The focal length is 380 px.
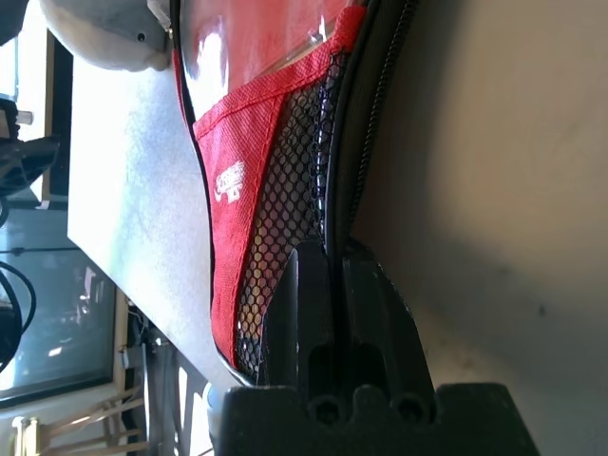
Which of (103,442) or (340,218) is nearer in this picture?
(340,218)

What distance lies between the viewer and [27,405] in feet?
5.37

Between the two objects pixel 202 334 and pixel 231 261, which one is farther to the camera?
pixel 202 334

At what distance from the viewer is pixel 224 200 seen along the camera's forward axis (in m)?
0.16

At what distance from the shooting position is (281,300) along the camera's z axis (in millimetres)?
96

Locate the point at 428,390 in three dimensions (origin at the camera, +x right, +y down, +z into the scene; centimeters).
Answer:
(2.5, 3.1, 7.1)

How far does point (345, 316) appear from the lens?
9.3 centimetres

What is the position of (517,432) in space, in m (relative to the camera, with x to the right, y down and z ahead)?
(0.032, 0.030, 0.054)

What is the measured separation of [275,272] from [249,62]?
0.327 ft

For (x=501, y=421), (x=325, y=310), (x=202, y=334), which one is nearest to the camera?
(x=501, y=421)

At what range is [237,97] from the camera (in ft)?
0.51

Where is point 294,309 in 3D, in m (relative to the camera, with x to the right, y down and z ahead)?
(-0.001, 0.020, 0.091)

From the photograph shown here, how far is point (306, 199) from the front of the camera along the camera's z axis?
0.13m

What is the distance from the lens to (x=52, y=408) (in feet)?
5.46

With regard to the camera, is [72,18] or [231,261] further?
[72,18]

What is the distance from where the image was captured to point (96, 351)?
1.91 metres

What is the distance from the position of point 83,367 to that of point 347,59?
2.23 metres

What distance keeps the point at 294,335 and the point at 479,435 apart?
4.1 cm

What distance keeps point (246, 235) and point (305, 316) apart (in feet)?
0.22

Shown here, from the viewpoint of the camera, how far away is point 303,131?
13.0 centimetres

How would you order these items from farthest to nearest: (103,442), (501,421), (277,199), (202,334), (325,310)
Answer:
(103,442), (202,334), (277,199), (325,310), (501,421)

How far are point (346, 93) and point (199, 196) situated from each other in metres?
0.15

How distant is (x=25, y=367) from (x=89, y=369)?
0.913 feet
